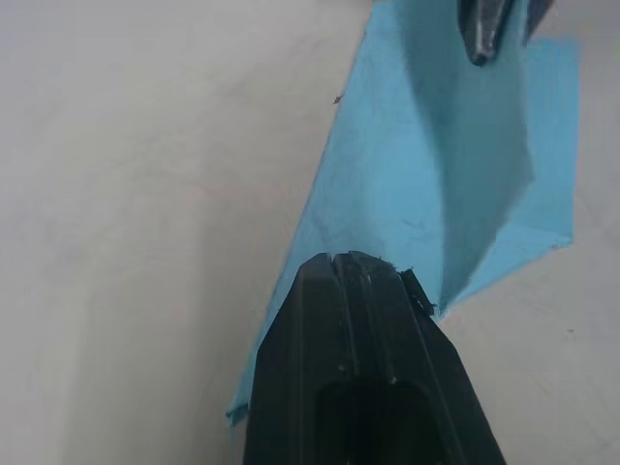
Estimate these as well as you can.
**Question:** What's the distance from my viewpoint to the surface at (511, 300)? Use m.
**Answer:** 0.093 meters

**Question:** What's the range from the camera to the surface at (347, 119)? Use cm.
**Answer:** 12.3 centimeters

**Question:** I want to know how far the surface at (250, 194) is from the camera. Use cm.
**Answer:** 11.8 centimeters

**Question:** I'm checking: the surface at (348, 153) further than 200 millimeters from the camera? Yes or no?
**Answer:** no

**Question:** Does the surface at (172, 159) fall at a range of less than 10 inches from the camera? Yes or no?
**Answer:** yes

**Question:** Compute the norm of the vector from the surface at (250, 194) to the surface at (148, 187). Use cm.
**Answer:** 3.7 centimeters

